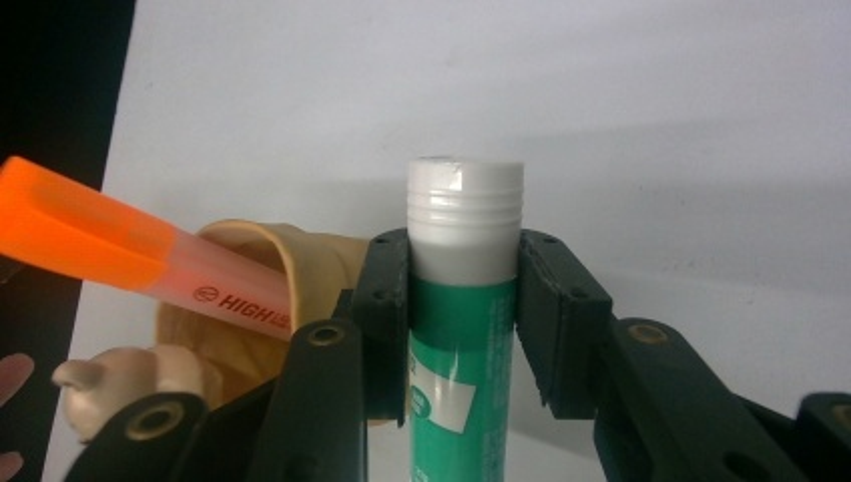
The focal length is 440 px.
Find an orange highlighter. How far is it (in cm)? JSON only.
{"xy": [75, 233], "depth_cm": 11.0}
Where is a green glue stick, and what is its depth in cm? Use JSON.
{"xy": [464, 193], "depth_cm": 8.1}
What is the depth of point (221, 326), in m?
0.161
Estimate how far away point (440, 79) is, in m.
0.191
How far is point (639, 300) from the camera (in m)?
0.133
